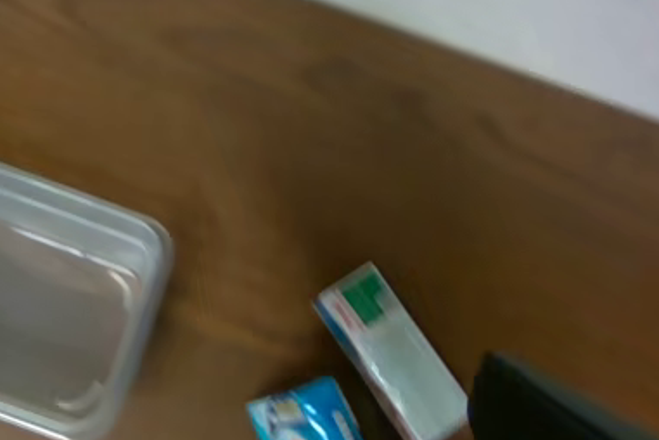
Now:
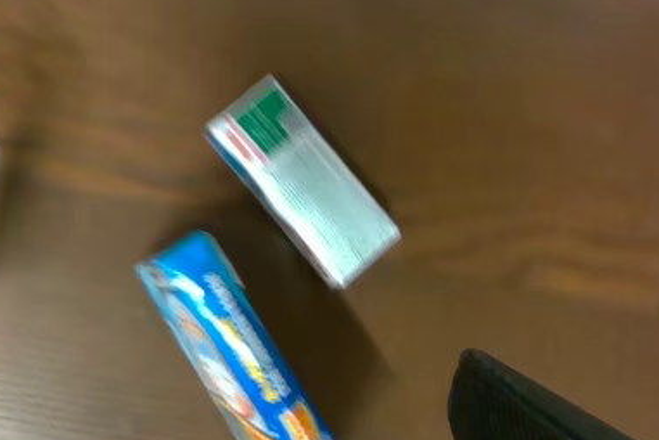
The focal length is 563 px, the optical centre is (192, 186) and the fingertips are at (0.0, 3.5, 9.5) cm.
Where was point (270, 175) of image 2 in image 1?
[367, 344]
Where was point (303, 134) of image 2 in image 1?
[396, 313]
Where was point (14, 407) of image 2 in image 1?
out of view
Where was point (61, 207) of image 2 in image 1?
[191, 346]
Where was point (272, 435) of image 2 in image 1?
out of view
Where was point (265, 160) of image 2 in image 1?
[364, 330]
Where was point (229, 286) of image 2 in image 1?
[348, 423]
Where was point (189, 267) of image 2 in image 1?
[320, 403]
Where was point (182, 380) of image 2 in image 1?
out of view
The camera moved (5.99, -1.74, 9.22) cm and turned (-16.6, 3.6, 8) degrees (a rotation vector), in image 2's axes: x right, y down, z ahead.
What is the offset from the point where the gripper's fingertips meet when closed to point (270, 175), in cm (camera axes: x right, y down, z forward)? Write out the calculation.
Same point in image 1: (367, 344)
Lens distortion: small
Corrected for the turn = (367, 344) rotated by (16.6, -3.6, -8) degrees = (332, 154)
Disparity in x = 332 - 270 = 62 px
Pixels from centre = 332 - 192 = 140 px
Depth = (focal length × move right - pixels from centre × move ahead) / disparity = (563 × 5.99 - 140 × 9.22) / 62 = (3372.37 - 1290.8) / 62 = 2081.57 / 62 = 33.6 cm
Right of the camera = (x - centre x) × depth / focal length = (270 - 192) × 33.6 / 563 = 4.7 cm
Down from the camera = (y - centre y) × depth / focal length = (175 - 186) × 33.6 / 563 = -0.7 cm
Offset = (right, down, depth) - fingertips = (4.7, -0.7, 33.6) - (0.0, 3.5, 9.5) = (4.7, -4.2, 24.1) cm
If I closed now, would that point be between the fingertips? no
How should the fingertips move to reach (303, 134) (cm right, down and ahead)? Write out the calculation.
Same point in image 1: (396, 313)
Lens distortion: small
Corrected for the turn = (396, 313) rotated by (16.6, -3.6, -8) degrees = (358, 121)
Disparity in x = 358 - 303 = 55 px
Pixels from centre = 358 - 192 = 166 px
Depth = (focal length × move right - pixels from centre × move ahead) / disparity = (563 × 5.99 - 166 × 9.22) / 55 = (3372.37 - 1530.52) / 55 = 1841.85 / 55 = 33.5 cm
Right of the camera = (x - centre x) × depth / focal length = (303 - 192) × 33.5 / 563 = 6.6 cm
Down from the camera = (y - centre y) × depth / focal length = (134 - 186) × 33.5 / 563 = -3.1 cm
Offset = (right, down, depth) - fingertips = (6.6, -3.1, 33.5) - (0.0, 3.5, 9.5) = (6.6, -6.6, 24.0) cm
If I closed now, would that point be between the fingertips? no
